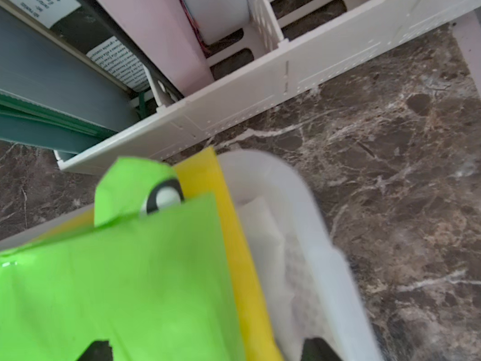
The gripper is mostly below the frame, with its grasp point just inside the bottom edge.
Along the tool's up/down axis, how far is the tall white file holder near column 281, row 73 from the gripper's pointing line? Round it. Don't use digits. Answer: Up by six centimetres.
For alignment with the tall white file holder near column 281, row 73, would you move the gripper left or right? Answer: Right.
